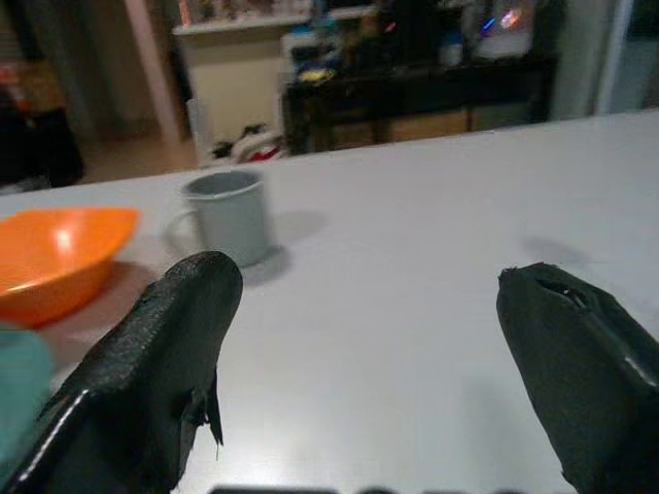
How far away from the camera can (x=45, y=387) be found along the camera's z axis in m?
0.237

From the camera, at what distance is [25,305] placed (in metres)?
0.302

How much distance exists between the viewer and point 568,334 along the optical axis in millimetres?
74

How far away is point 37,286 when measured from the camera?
0.969 feet

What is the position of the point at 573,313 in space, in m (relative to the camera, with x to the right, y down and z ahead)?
(0.042, 0.012, 0.073)

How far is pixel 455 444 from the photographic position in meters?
0.216

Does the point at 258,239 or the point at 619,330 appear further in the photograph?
the point at 258,239

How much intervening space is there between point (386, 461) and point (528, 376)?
14.9 cm

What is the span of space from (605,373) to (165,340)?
0.225ft

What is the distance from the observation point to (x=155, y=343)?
0.063 meters

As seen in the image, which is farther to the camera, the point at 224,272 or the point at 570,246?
the point at 570,246

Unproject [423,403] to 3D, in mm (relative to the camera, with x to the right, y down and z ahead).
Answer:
(52, 90, 241)

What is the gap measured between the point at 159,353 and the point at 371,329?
252mm

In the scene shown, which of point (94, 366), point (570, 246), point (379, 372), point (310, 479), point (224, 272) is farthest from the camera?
point (570, 246)

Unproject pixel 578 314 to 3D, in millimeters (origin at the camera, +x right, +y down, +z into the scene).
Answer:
(42, 12, 72)

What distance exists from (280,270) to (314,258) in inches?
1.38

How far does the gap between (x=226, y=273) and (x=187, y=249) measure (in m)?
0.372

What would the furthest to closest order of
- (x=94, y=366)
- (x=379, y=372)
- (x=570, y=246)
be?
(x=570, y=246) > (x=379, y=372) > (x=94, y=366)

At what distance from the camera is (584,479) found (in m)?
0.071

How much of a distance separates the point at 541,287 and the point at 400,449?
16.5 centimetres

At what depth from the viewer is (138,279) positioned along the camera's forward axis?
0.399 m

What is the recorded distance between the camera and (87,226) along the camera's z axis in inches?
16.50
